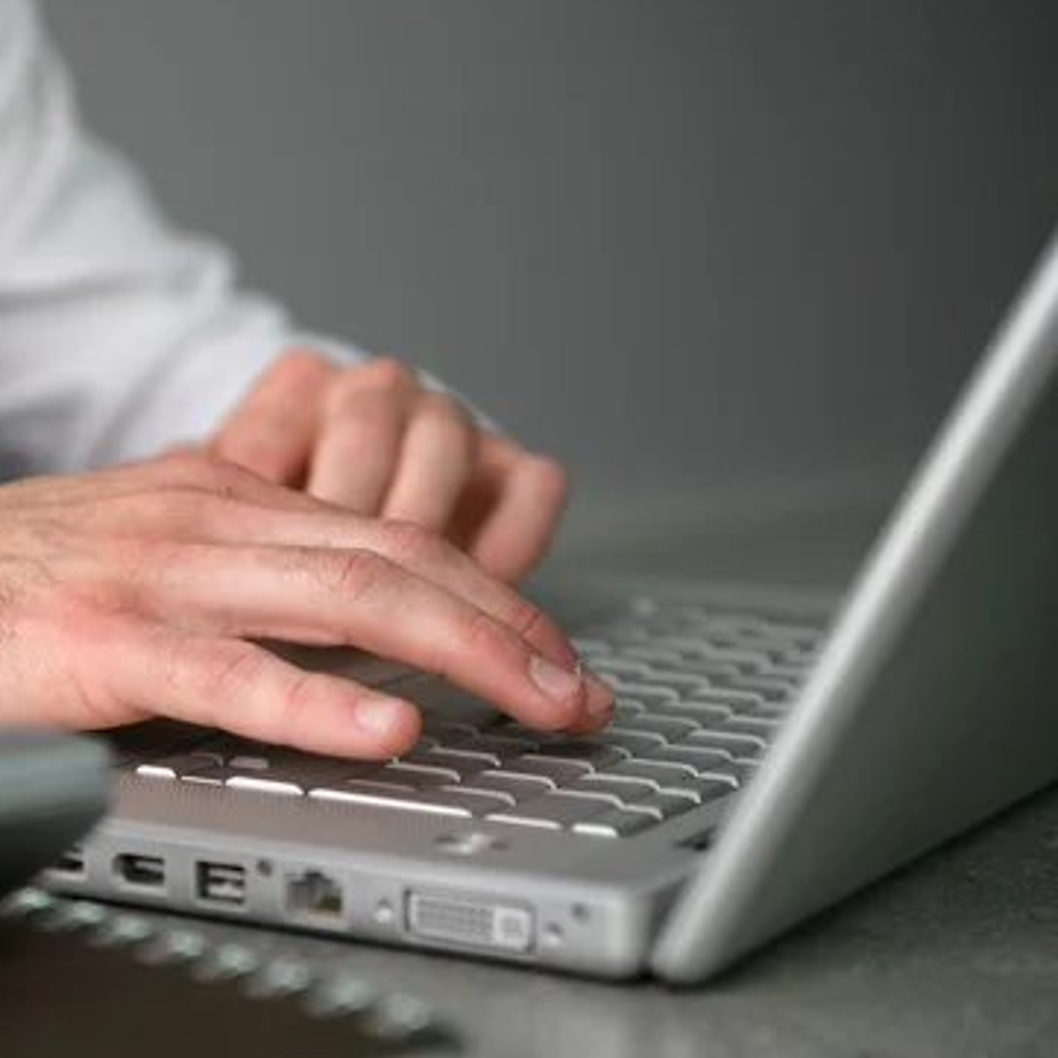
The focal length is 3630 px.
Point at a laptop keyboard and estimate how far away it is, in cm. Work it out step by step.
Position in the image: (555, 775)
Endpoints: (139, 775), (795, 693)
Apparent span = sqrt((795 - 139)^2 + (775 - 693)^2) = 661 px
Physical span: about 14.7 cm
Depth = focal length * physical span / apparent span = 3630 * 14.7 / 661 = 80.7 cm
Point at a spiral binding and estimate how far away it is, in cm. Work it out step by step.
Position in the image: (224, 962)
Endpoints: (7, 898), (432, 1024)
Apparent span = sqrt((432 - 7)^2 + (1024 - 898)^2) = 443 px
Physical span: about 7.6 cm
Depth = focal length * physical span / apparent span = 3630 * 7.6 / 443 = 62.3 cm
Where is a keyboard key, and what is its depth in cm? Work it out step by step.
Position in the image: (391, 801)
Endpoints: (309, 792), (470, 810)
Apparent span = sqrt((470 - 309)^2 + (810 - 792)^2) = 162 px
Physical span: about 3.3 cm
Depth = focal length * physical span / apparent span = 3630 * 3.3 / 162 = 73.9 cm
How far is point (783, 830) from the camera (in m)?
0.66
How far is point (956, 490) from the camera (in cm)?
63.5
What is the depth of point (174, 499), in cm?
91.6
